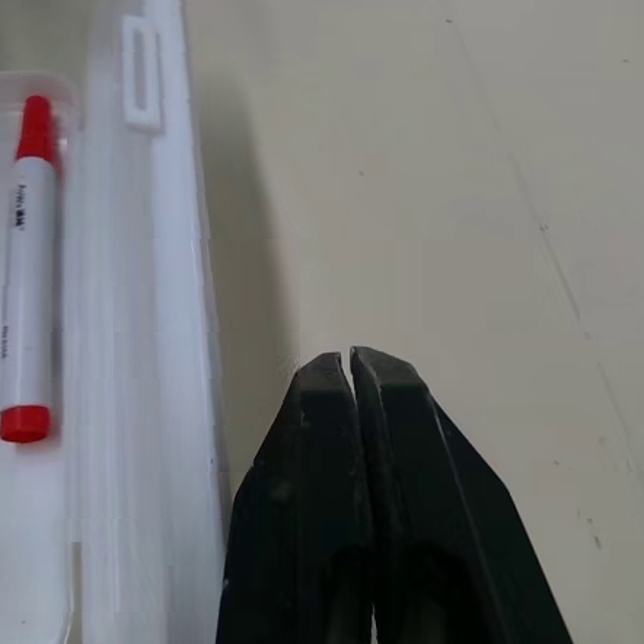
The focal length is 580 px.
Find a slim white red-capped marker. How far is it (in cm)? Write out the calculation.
Location: (26, 421)
Endpoints: (6, 269), (54, 270)
Span in the image = √((54 - 6)² + (270 - 269)²) = 48 px
Physical span ≈ 1.4 cm
Distance from the camera = focal length × physical span / span in the image = 580 × 1.4 / 48 = 16.9 cm
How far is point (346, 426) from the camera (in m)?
0.07
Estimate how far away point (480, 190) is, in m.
0.22
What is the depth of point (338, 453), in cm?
6.7
